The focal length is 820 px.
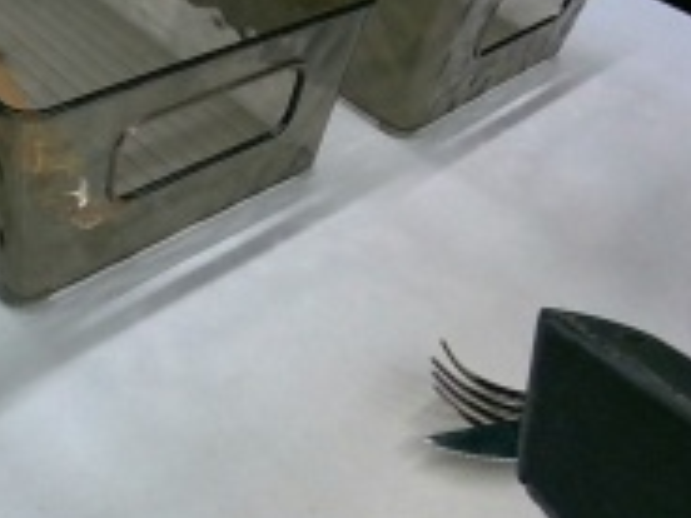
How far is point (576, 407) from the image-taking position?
0.093 metres

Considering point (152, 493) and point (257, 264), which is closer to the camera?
point (152, 493)

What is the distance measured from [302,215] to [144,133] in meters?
0.073

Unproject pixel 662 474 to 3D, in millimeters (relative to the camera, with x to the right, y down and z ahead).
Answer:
(29, 20, 82)

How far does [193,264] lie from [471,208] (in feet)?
0.417

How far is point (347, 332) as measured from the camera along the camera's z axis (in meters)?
0.285

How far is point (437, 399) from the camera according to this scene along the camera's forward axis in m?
0.275

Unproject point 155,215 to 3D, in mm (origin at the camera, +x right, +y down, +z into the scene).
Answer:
(-65, -15, 274)

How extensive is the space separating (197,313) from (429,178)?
0.137 m

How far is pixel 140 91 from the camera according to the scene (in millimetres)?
225

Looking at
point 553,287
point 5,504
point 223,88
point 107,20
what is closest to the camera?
point 5,504

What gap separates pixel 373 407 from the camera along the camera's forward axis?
0.866 feet

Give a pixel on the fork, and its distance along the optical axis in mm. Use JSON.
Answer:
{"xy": [475, 392], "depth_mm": 279}

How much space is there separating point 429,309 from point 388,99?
0.368 feet

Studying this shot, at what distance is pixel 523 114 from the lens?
42.4 cm

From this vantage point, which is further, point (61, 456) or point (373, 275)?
point (373, 275)

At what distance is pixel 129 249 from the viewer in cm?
27.2

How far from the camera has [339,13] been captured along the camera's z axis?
0.284 meters
